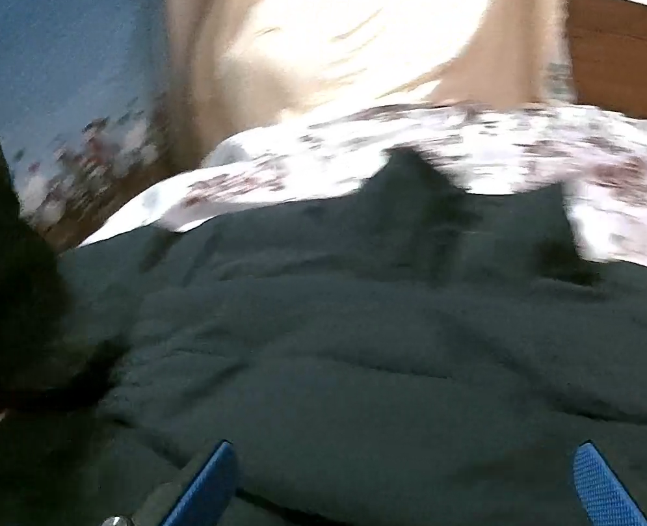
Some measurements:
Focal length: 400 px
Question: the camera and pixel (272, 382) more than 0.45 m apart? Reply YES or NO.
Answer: NO.

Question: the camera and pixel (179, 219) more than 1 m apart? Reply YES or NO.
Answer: NO.

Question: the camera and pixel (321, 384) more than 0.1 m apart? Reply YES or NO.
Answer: YES.

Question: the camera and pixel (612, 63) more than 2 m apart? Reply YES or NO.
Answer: NO.

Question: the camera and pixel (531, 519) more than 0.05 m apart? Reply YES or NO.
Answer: YES.

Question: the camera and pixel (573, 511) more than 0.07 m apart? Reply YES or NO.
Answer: YES.

